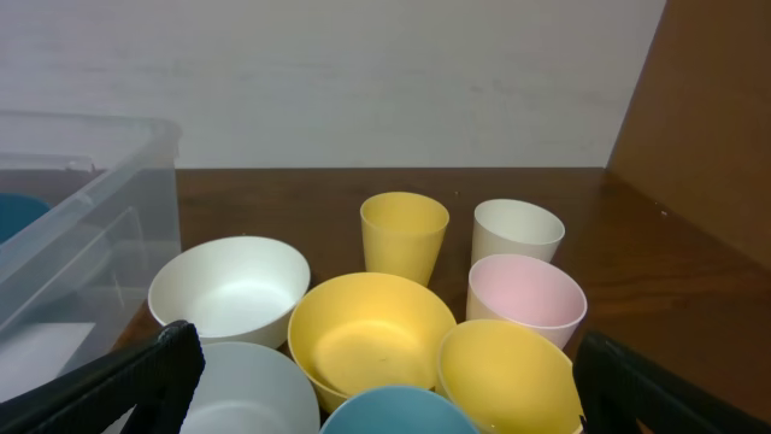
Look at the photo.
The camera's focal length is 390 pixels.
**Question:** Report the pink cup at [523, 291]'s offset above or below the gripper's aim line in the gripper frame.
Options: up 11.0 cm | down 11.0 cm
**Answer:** down 11.0 cm

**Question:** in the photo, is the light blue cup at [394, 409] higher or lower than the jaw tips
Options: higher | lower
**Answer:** lower

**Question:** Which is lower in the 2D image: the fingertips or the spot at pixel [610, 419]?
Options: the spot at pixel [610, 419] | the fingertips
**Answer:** the spot at pixel [610, 419]

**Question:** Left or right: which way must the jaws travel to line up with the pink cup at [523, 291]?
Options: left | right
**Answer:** right

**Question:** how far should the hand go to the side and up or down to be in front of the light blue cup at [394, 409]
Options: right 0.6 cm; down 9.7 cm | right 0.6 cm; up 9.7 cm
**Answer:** right 0.6 cm; down 9.7 cm

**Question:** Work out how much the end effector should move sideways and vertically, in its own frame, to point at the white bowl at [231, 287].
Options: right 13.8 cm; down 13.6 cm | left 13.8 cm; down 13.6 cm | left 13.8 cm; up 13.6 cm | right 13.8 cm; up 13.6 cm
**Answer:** left 13.8 cm; down 13.6 cm

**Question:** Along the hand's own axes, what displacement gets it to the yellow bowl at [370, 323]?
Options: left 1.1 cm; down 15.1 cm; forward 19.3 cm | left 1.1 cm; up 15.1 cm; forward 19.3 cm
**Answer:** left 1.1 cm; down 15.1 cm; forward 19.3 cm

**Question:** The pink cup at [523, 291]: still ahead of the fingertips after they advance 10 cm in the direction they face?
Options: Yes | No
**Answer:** Yes

